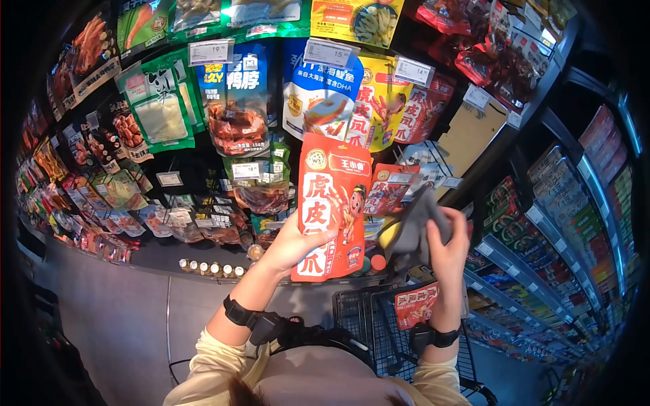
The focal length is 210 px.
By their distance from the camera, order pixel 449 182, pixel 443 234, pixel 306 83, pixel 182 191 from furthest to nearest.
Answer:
pixel 182 191
pixel 449 182
pixel 306 83
pixel 443 234

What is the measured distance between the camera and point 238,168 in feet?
1.49

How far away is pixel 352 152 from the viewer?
371 mm

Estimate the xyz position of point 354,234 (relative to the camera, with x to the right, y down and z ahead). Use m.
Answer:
(0.043, 0.057, 0.389)

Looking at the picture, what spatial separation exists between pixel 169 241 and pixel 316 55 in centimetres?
152.7

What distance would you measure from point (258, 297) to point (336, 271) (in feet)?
0.48

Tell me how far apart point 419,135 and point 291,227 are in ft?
1.62

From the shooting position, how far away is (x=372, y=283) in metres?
1.47

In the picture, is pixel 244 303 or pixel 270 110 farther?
pixel 270 110

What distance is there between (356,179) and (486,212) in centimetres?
63.1

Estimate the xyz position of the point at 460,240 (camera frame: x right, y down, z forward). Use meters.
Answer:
(0.205, 0.058, 0.282)

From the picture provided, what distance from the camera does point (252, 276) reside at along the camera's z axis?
288mm

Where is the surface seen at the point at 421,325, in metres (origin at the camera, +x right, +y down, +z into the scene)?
(0.160, 0.216, 0.300)

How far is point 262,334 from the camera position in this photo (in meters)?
0.26

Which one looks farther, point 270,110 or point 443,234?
point 270,110

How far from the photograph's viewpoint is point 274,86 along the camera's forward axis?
0.46 m

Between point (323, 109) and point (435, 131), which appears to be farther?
point (435, 131)

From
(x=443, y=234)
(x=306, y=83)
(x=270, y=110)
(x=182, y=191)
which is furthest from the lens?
(x=182, y=191)

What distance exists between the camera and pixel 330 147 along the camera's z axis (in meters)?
0.34

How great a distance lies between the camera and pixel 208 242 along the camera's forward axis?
1.23 metres

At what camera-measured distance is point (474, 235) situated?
2.113ft

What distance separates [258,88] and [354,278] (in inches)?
50.52

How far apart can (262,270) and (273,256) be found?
31 millimetres
